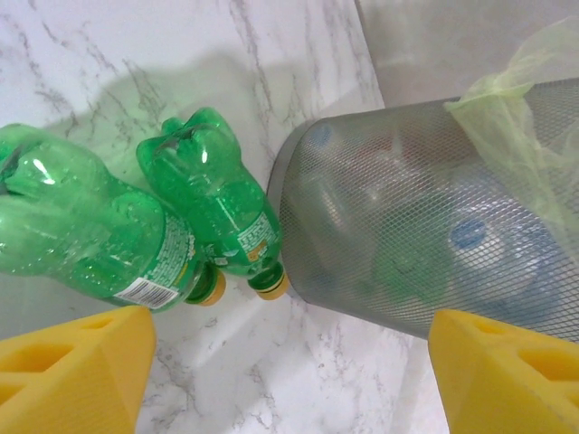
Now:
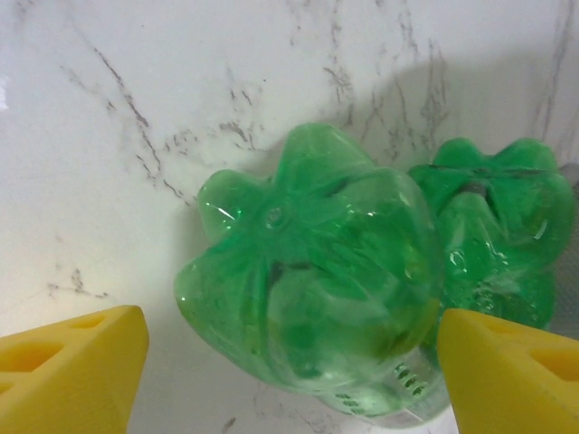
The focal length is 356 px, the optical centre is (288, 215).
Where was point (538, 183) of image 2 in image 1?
[204, 132]
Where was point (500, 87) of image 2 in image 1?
[207, 79]
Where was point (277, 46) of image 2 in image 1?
out of view
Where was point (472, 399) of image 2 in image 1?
on the gripper
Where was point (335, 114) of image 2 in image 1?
[59, 120]
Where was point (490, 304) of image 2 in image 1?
[208, 213]
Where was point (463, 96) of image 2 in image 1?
[174, 90]
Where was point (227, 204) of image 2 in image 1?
out of view
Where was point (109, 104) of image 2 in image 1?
out of view
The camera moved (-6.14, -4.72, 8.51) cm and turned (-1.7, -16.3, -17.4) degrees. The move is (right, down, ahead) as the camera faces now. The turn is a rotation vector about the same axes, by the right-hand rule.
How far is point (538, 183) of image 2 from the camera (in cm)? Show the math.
Same point in image 1: (204, 132)
Lens distortion: small
Without the rotation = (204, 132) rotated by (1.7, 16.3, 17.4) degrees = (335, 116)
Disparity in x = 335 − 538 = -203 px
Pixels from centre = 335 − 288 = 47 px
Depth = (focal length × move right − pixels from centre × move ahead) / disparity = (356 × (-6.14) − 47 × 8.51) / (-203) = (-2185.84 − 399.97) / (-203) = -2585.81 / (-203) = 12.7 cm
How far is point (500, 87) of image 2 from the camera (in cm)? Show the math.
Same point in image 1: (207, 79)
Lens distortion: small
Without the rotation = (207, 79) rotated by (1.7, 16.3, 17.4) degrees = (354, 65)
Disparity in x = 354 − 500 = -146 px
Pixels from centre = 354 − 288 = 66 px
Depth = (focal length × move right − pixels from centre × move ahead) / disparity = (356 × (-6.14) − 66 × 8.51) / (-146) = (-2185.84 − 561.66) / (-146) = -2747.5 / (-146) = 18.8 cm
